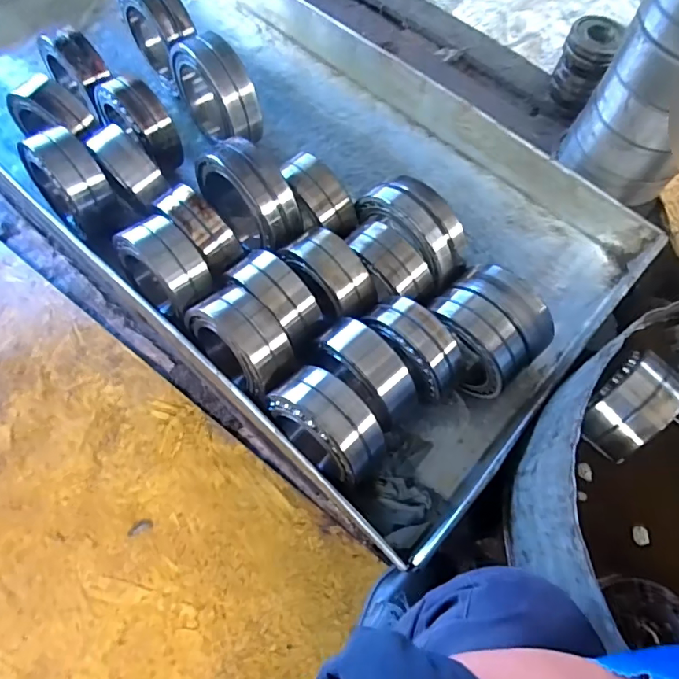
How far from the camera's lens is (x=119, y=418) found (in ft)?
2.679

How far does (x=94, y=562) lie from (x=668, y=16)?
3.677 ft

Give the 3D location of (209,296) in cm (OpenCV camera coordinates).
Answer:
(-18.7, -6.2, 69.9)

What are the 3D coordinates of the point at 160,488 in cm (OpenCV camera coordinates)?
(-29.1, 24.2, 78.4)

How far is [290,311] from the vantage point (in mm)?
673

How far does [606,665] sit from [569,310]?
621 mm

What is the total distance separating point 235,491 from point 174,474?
105mm

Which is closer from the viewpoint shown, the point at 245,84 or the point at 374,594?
the point at 374,594

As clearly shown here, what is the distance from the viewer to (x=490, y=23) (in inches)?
49.66

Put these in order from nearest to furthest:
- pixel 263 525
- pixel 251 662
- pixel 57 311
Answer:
pixel 251 662 → pixel 263 525 → pixel 57 311

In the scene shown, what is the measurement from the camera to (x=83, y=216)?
2.468ft

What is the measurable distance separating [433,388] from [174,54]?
0.717 metres

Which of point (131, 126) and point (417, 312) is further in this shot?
point (131, 126)

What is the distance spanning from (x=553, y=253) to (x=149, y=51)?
0.871 meters

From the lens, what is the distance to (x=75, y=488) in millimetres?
770

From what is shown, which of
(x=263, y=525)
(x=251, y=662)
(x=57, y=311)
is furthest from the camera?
(x=57, y=311)

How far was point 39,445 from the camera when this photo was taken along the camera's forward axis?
792 mm

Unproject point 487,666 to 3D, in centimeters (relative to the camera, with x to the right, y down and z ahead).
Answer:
(9.3, 20.6, 30.3)

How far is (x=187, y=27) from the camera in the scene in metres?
0.858

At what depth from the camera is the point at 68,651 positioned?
2.235 feet

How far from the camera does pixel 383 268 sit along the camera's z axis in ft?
2.327

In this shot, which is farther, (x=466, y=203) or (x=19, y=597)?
(x=466, y=203)

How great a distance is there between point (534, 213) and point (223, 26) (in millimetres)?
772
